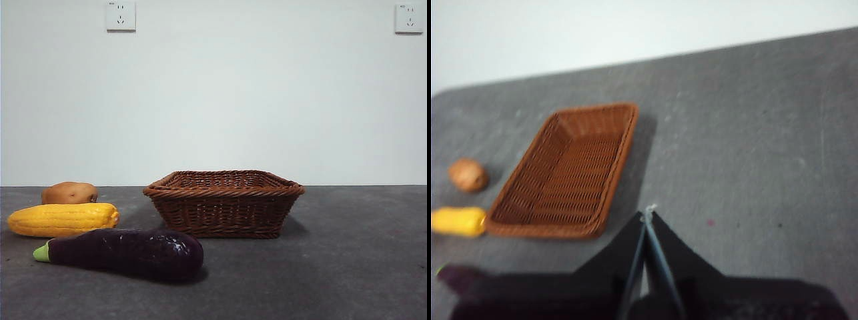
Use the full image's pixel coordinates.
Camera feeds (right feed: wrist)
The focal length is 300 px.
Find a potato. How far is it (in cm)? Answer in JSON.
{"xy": [467, 175], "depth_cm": 55.7}
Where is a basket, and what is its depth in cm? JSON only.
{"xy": [568, 173], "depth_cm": 55.4}
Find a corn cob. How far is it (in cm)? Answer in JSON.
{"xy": [457, 222], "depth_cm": 49.1}
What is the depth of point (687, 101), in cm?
62.6
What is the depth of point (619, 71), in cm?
78.9
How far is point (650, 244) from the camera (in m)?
0.108
